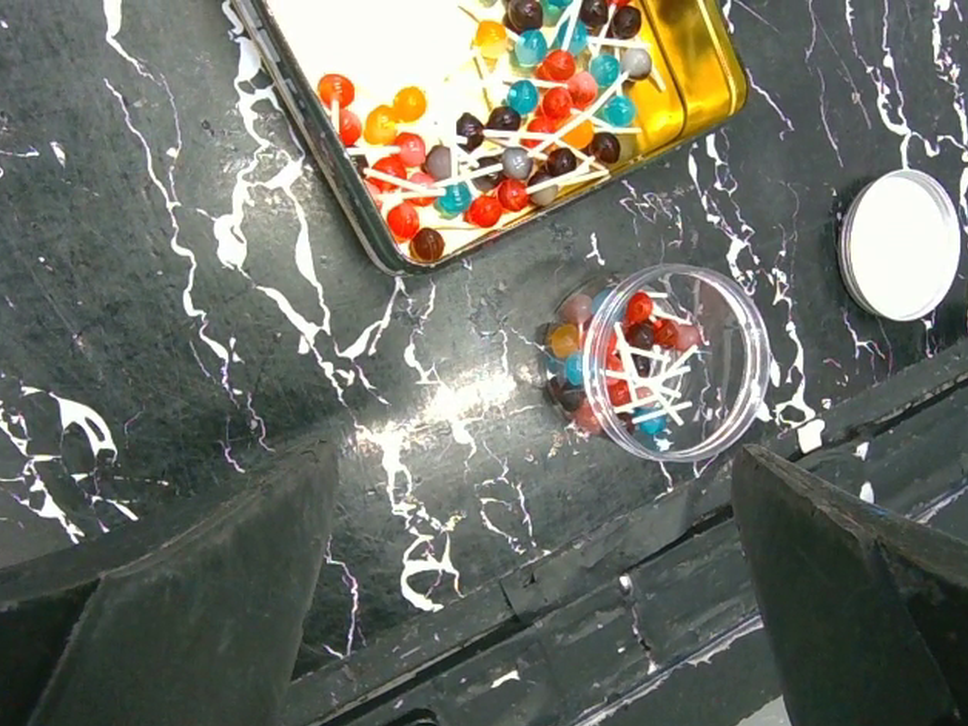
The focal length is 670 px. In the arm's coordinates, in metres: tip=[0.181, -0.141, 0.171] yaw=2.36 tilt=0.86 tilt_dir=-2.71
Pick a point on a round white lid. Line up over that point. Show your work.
Round white lid: at (902, 222)
Spot straight below the gripper: (402, 388)
Gap right in the picture ≈ 0.287 m
Gap up in the picture ≈ 0.088 m
Picture right, in the arm's axes = (cos(yaw), sin(yaw)) = (cos(2.36), sin(2.36)) = (-0.710, 0.704)
Picture up, in the arm's axes = (-sin(yaw), cos(yaw)) = (-0.704, -0.710)
Move = gap right · picture right + gap up · picture up = 0.287 · (-0.710, 0.704) + 0.088 · (-0.704, -0.710) = (-0.266, 0.140) m
Target = tip + move = (0.181, -0.141) + (-0.266, 0.140) = (-0.085, -0.001) m
Distance to move = √((-0.266)² + 0.140²) = 0.301 m
Lined up already (within 0.02 m)? 0.301 ≥ 0.02, so no
